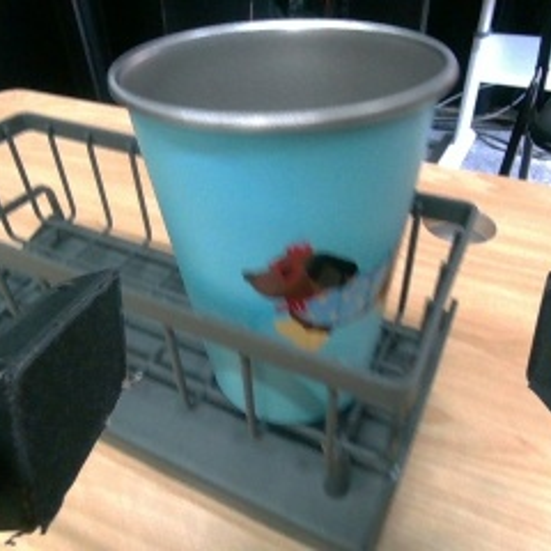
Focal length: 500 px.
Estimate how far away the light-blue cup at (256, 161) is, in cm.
12.3
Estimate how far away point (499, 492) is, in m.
0.198
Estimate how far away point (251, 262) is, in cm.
12.3
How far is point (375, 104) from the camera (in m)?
0.097
